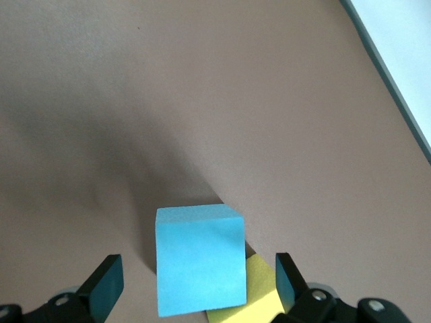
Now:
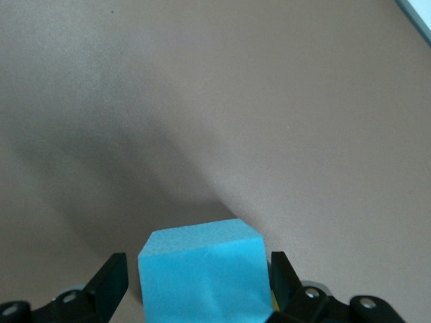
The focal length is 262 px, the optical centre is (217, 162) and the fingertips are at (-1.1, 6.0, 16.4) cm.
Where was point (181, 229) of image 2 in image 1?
[180, 208]
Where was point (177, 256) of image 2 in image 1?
[183, 225]
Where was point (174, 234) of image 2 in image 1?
[175, 211]
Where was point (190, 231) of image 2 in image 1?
[188, 210]
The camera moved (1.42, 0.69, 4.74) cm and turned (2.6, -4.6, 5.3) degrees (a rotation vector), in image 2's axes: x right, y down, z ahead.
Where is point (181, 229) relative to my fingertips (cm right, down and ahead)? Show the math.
Same point in image 1: (180, 208)
Lens distortion: small
With the camera's turn undone = (180, 208) rotated by (-2.6, 4.6, -5.3) degrees = (206, 222)
Parallax in x = 206 − 181 = 25 px
Pixels from centre = 206 − 217 = -11 px
Depth = (focal length × move right − pixels from centre × move ahead) / parallax = (262 × 1.42 − (-11) × 4.74) / 25 = (372.04 − (-52.14)) / 25 = 424.18 / 25 = 17.0 cm
Right of the camera = (x − centre x) × depth / focal length = (181 − 217) × 17.0 / 262 = -2.3 cm
Down from the camera = (y − centre y) × depth / focal length = (229 − 162) × 17.0 / 262 = 4.3 cm
From the fingertips = (right, down, depth) − fingertips = (-2.3, 4.3, 17.0) − (-1.1, 6.0, 16.4) = (-1.2, -1.7, 0.6) cm
Between the fingers? maybe
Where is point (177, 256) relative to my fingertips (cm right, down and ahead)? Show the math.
Same point in image 1: (183, 225)
Lens distortion: small
With the camera's turn undone = (183, 225) rotated by (-2.6, 4.6, -5.3) degrees = (210, 239)
Parallax in x = 210 − 177 = 33 px
Pixels from centre = 210 − 217 = -7 px
Depth = (focal length × move right − pixels from centre × move ahead) / parallax = (262 × 1.42 − (-7) × 4.74) / 33 = (372.04 − (-33.18)) / 33 = 405.22 / 33 = 12.3 cm
Right of the camera = (x − centre x) × depth / focal length = (177 − 217) × 12.3 / 262 = -1.9 cm
Down from the camera = (y − centre y) × depth / focal length = (256 − 162) × 12.3 / 262 = 4.4 cm
From the fingertips = (right, down, depth) − fingertips = (-1.9, 4.4, 12.3) − (-1.1, 6.0, 16.4) = (-0.8, -1.6, -4.1) cm
Between the fingers? no
